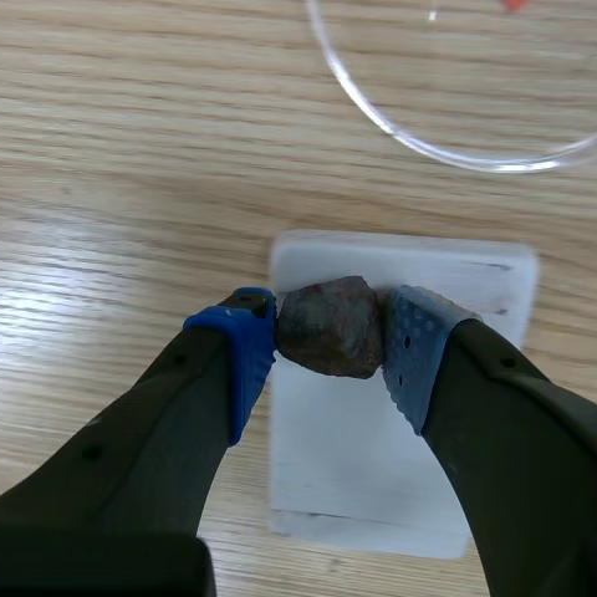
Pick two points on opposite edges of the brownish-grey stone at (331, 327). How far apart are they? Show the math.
Actual size: about 2.7 cm
Endpoints: (276, 327), (381, 327)
Size in the image = 381 - 276 = 105 px
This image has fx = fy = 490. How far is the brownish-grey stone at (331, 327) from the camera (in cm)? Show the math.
Distance from the camera = focal length * actual size / size in the image = 490 * 2.7 / 105 = 12.6 cm
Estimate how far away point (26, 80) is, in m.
0.11
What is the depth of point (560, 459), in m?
0.07
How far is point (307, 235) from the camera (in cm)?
11.5
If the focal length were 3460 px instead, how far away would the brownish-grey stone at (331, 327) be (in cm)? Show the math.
Distance from the camera = focal length * actual size / size in the image = 3460 * 2.7 / 105 = 89.0 cm
